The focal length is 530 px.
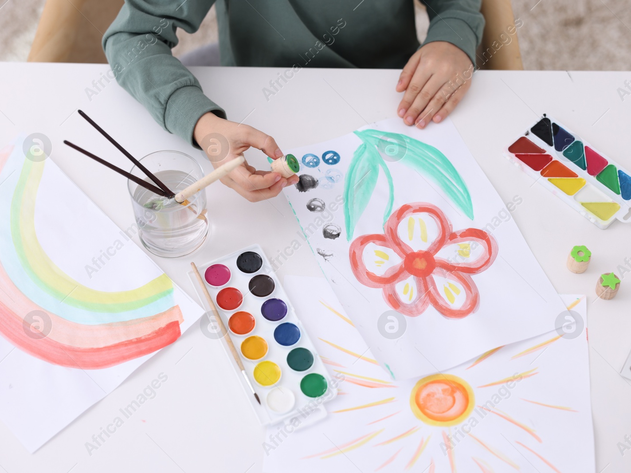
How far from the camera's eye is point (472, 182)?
828 millimetres

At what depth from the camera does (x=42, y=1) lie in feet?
6.33

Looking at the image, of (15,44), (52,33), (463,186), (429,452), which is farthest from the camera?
(15,44)

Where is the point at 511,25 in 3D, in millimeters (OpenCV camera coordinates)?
(384, -412, 1042)

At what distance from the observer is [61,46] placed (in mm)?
1014

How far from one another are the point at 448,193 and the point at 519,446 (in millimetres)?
368

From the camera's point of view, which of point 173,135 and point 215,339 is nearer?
point 215,339

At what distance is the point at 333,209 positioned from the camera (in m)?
0.80

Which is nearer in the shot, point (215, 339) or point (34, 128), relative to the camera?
point (215, 339)

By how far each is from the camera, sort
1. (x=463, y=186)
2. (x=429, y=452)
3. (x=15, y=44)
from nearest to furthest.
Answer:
(x=429, y=452)
(x=463, y=186)
(x=15, y=44)

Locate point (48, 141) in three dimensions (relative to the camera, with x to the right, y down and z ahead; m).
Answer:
(-0.44, -0.16, 0.86)

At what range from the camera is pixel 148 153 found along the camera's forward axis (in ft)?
2.81

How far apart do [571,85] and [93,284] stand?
2.79ft

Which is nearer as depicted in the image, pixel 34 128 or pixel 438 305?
pixel 438 305

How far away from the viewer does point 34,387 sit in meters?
0.66

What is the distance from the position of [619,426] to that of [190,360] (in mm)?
536

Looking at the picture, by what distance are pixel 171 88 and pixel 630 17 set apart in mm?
1900

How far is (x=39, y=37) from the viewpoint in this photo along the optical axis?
1.01 m

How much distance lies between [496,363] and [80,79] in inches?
32.1

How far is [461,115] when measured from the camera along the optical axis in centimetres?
90

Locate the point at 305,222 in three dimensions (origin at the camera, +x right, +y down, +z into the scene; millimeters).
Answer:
(-15, -20, 787)

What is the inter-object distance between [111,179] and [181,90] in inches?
7.1

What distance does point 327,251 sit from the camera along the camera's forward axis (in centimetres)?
76
